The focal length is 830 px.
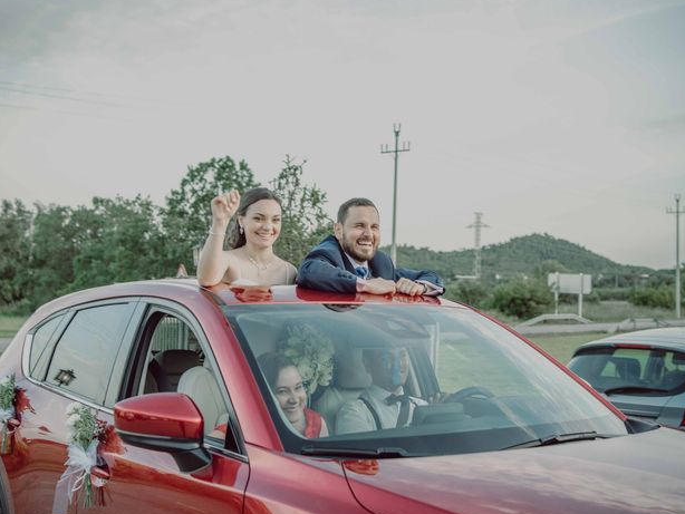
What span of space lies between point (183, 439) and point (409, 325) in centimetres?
117

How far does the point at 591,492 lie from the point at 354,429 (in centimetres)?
79

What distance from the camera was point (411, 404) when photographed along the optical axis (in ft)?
10.1

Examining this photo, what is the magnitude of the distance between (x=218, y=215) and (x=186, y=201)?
179 feet

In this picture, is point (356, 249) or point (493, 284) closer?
point (356, 249)

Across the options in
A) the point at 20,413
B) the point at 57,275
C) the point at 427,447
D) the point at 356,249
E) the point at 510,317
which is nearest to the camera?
the point at 427,447

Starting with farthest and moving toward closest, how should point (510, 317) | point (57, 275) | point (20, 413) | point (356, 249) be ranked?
point (57, 275) > point (510, 317) > point (356, 249) > point (20, 413)

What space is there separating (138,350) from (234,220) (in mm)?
2185

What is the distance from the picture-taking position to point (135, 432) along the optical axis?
248 centimetres

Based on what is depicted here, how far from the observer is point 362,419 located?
2741mm

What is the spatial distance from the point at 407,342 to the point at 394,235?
138 ft

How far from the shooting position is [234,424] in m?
2.51

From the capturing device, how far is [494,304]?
2601 inches

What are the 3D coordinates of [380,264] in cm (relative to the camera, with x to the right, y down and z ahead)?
(21, 4, 461)

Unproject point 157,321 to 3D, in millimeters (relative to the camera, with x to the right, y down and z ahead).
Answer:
(-740, 259, 3319)

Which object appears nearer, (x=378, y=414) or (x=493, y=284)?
(x=378, y=414)

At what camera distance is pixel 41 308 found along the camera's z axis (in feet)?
14.0

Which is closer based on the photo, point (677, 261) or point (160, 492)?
point (160, 492)

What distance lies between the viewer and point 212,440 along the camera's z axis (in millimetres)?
2590

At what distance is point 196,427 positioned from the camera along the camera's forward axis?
8.14 ft

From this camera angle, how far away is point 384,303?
3.31 m

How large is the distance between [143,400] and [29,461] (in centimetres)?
136

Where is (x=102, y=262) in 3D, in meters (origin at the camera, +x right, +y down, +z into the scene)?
(-20.48, 0.48, 70.58)
